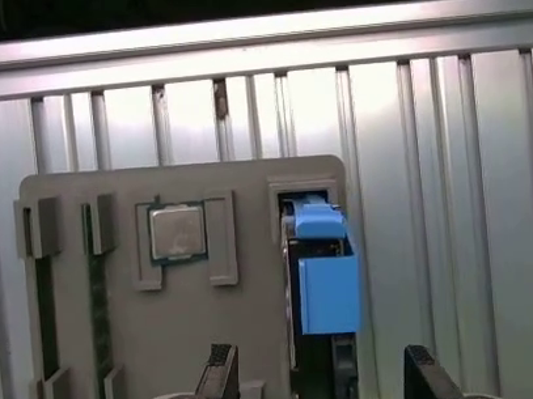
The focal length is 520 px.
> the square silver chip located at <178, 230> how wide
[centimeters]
3.3
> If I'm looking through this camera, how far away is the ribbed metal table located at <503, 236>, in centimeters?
33.7
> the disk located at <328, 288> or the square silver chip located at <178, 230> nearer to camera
disk
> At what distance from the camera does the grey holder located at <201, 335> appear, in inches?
13.0
